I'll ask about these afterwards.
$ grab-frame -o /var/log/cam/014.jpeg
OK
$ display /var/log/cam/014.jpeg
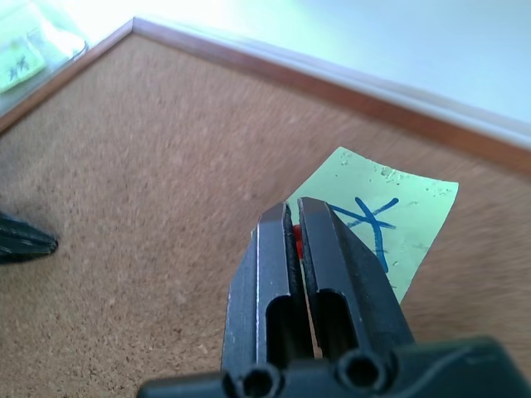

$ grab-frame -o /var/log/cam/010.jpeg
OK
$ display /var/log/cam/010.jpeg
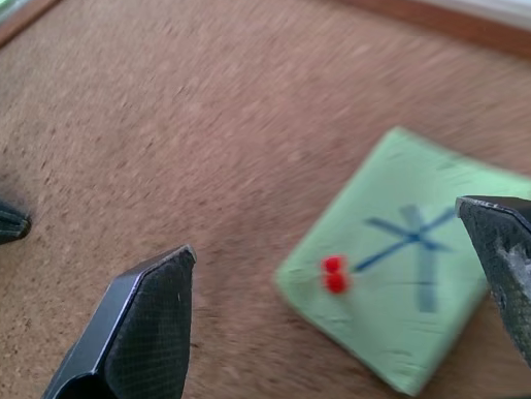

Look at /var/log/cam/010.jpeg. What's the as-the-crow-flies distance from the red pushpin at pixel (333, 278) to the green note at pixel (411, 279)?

Looks like 2.4 centimeters.

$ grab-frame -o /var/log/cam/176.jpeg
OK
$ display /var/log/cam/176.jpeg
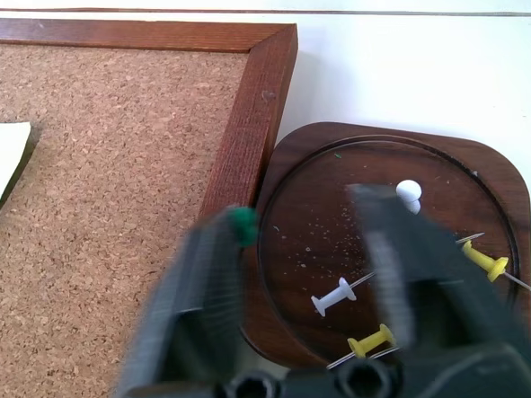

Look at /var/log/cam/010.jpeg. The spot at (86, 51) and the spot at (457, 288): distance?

About 21.2 centimeters, straight-line.

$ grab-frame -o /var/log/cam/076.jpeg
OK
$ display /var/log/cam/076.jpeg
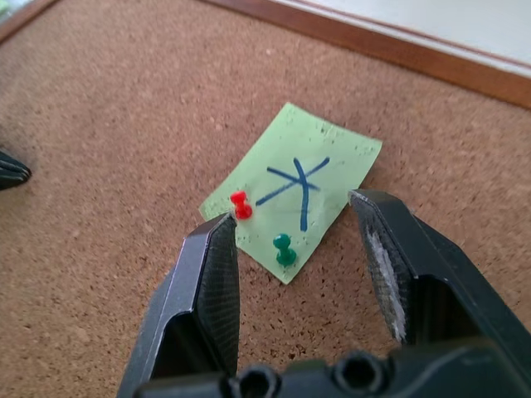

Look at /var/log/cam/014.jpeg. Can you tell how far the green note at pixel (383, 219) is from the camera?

Its depth is about 16.3 centimeters.

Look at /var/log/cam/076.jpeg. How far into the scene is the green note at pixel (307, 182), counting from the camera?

15.2 centimeters.

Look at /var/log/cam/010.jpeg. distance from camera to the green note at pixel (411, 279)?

12.3 centimeters, roughly.

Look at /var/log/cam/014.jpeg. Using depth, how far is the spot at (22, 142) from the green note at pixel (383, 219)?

About 25.2 centimeters apart.

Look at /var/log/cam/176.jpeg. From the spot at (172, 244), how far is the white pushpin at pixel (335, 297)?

approx 5.8 centimeters

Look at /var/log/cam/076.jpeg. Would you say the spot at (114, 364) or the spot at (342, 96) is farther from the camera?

The spot at (342, 96).

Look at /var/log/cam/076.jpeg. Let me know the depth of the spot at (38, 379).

It's about 12.7 centimeters away.

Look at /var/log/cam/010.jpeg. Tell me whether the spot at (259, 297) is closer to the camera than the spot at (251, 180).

yes

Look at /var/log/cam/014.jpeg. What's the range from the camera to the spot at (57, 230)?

Its depth is about 18.9 centimeters.

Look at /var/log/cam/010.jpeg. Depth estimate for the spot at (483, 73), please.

Roughly 16.0 centimeters.

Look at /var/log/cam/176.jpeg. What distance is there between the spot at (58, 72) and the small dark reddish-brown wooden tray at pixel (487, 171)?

I'd say 19.4 centimeters.

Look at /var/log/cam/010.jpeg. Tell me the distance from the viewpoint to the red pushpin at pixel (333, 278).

Looks like 12.7 centimeters.

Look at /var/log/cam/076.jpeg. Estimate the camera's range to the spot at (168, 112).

I'd estimate 18.4 centimeters.

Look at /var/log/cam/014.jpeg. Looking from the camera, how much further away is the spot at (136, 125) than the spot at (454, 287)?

8.3 centimeters farther.

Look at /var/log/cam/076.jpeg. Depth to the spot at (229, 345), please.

It's 7.6 centimeters away.

